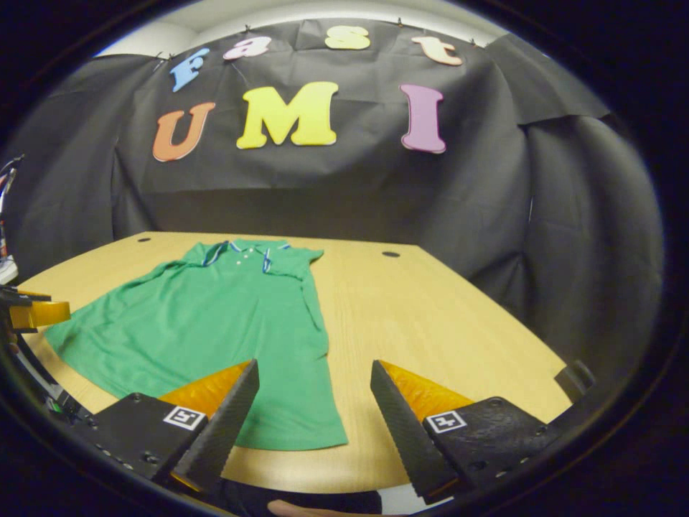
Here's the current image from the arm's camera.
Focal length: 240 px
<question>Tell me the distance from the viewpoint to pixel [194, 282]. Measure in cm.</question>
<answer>That's 35.8 cm.</answer>
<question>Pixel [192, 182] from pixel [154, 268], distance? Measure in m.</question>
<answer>About 0.489 m apart.</answer>
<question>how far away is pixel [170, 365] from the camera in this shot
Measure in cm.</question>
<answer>Maybe 16.6 cm.</answer>
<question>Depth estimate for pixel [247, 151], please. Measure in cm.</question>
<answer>The depth is 65.9 cm.</answer>
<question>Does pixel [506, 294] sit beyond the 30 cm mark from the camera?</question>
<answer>yes</answer>
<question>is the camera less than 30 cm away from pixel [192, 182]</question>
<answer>no</answer>
